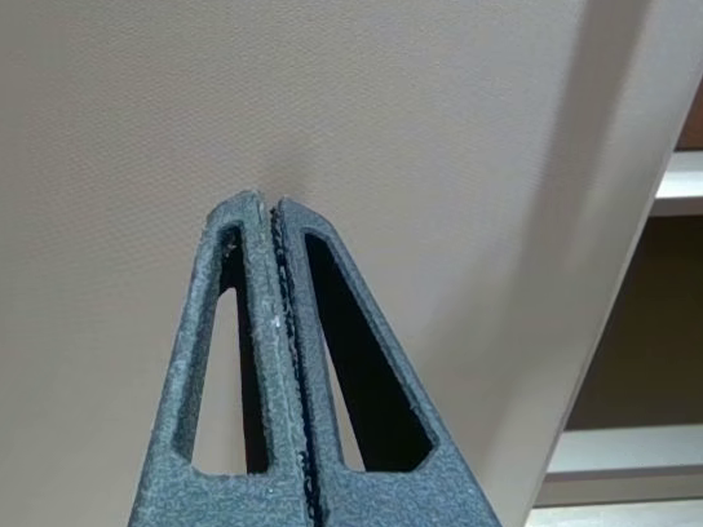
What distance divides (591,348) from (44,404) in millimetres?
393

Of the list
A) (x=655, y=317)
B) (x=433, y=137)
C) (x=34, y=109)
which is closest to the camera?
(x=34, y=109)

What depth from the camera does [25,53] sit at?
40.1cm

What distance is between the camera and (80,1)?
15.35 inches

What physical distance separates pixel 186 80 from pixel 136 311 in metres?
0.169

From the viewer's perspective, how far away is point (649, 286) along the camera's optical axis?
114.3 centimetres

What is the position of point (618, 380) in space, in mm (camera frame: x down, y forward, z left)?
(133, 1028, -294)

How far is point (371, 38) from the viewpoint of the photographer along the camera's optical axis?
17.35 inches

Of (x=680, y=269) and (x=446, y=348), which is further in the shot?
(x=680, y=269)

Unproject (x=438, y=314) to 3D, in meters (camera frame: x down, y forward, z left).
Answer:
(0.034, 0.588, -0.055)

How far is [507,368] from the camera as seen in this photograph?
0.640m

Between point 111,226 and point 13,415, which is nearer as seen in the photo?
point 111,226

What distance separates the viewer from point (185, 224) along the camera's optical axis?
49.2cm

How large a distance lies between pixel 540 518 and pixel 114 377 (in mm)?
565

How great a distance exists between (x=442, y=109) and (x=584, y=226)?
14.0cm

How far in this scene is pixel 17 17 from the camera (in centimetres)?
38.8

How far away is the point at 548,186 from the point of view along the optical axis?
0.532 metres

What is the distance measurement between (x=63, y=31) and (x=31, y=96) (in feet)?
0.135

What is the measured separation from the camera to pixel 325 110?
46.3 cm

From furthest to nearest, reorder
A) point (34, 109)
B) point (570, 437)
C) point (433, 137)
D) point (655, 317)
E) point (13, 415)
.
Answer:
point (655, 317), point (570, 437), point (13, 415), point (433, 137), point (34, 109)

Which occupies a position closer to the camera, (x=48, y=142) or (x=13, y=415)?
(x=48, y=142)

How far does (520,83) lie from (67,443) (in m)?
0.400

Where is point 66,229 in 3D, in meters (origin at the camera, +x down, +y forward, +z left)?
(-0.020, 0.477, 0.169)
